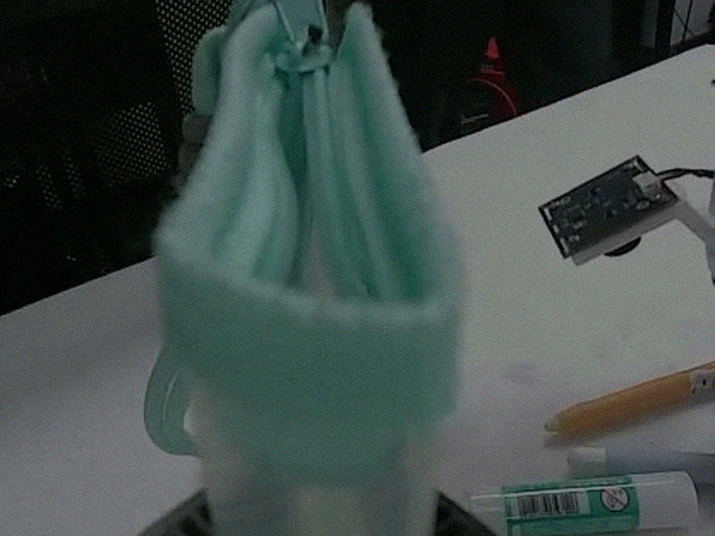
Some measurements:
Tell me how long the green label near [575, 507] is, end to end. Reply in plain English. Approximately 0.047 m.
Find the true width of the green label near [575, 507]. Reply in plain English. Something like 0.017 m.
